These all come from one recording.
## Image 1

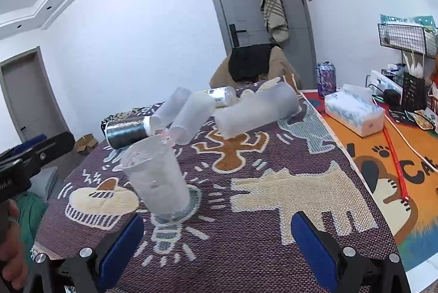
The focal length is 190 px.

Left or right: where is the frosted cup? left
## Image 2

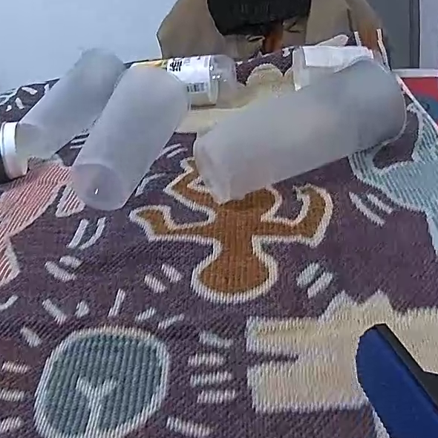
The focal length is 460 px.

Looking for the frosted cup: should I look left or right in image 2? left
